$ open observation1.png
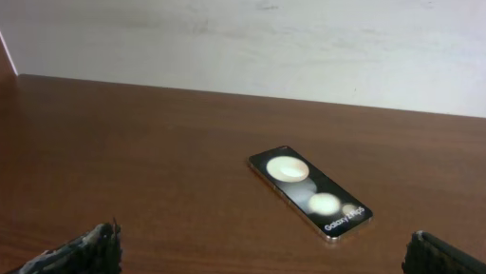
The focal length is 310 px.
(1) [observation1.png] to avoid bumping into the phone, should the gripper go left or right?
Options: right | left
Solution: left
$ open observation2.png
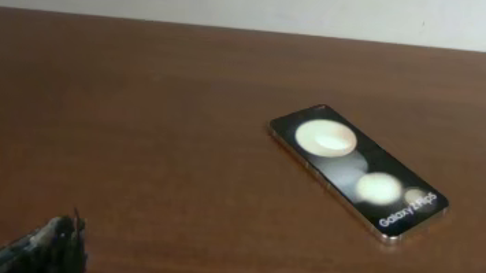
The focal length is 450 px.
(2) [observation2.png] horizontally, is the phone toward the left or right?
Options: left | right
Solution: right
